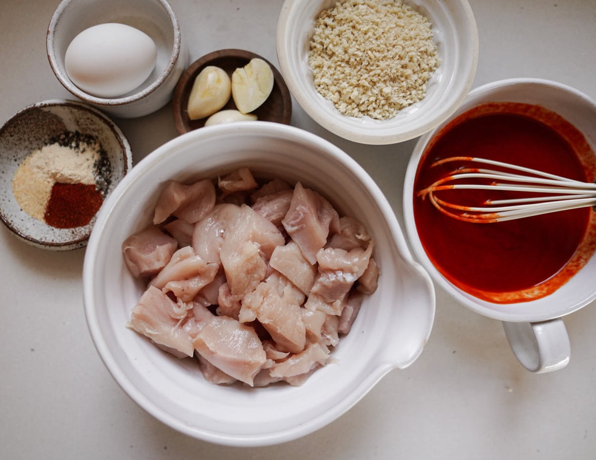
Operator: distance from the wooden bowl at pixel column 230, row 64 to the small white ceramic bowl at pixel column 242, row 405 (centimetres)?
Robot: 21.8
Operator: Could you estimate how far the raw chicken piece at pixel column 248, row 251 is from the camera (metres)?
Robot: 0.366
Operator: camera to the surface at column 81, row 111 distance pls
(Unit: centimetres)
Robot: 43.6
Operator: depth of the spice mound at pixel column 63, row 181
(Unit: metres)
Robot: 0.437
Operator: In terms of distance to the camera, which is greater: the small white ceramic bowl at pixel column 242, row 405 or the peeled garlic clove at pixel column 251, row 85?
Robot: peeled garlic clove
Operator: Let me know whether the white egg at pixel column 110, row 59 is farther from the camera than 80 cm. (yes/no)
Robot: No.
